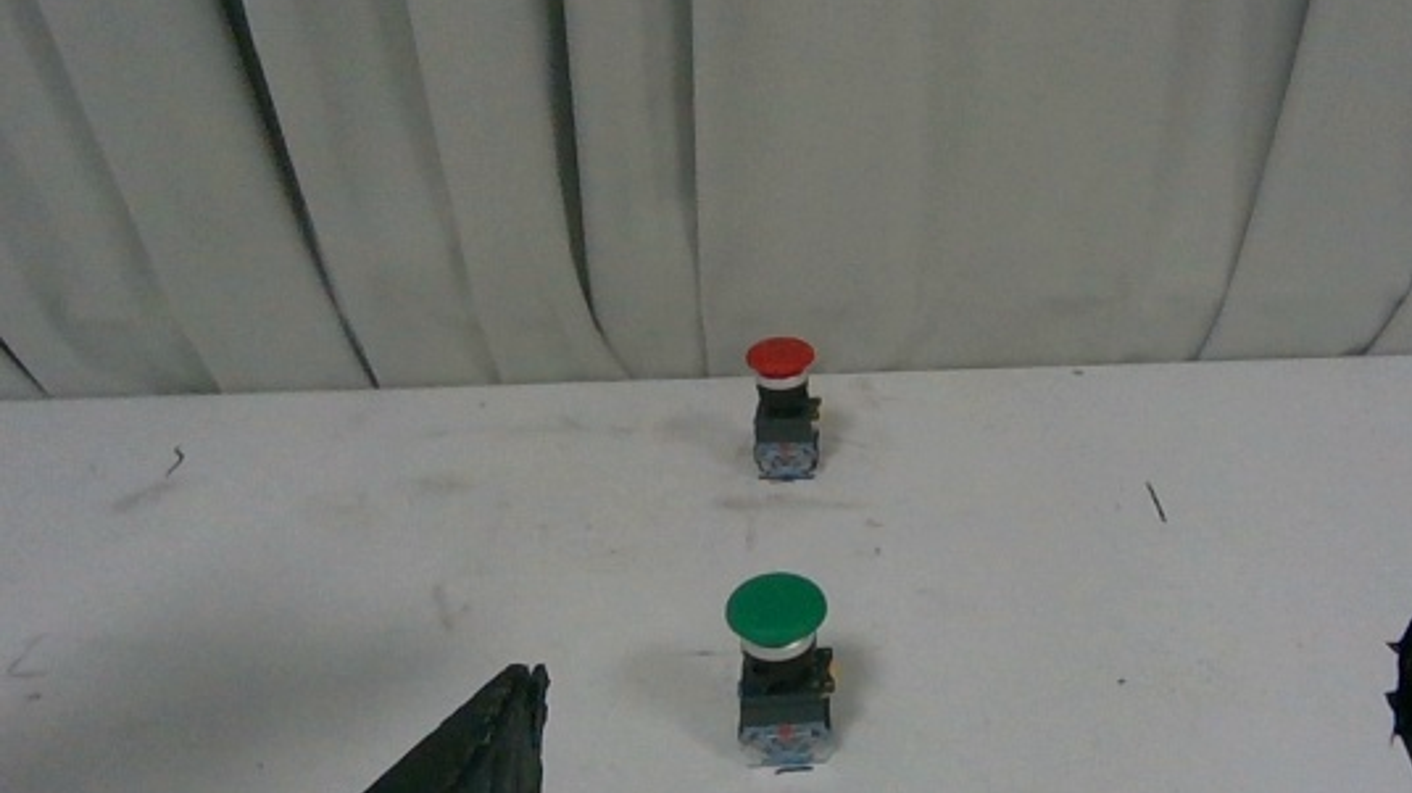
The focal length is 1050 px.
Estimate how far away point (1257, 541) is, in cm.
54.2
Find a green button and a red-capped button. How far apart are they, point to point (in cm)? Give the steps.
Green button: pixel (775, 607), depth ≈ 39.4 cm
Red-capped button: pixel (775, 356), depth ≈ 57.7 cm
Gap in the image plane ≈ 10.8 cm
Depth gap = 57.7 - 39.4 = 18.3 cm
Distance = sqrt(gap in the image plane^2 + depth gap^2) = sqrt(10.8^2 + 18.3^2) = 21.2 cm
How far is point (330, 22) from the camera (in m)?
0.568
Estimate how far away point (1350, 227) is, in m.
0.637
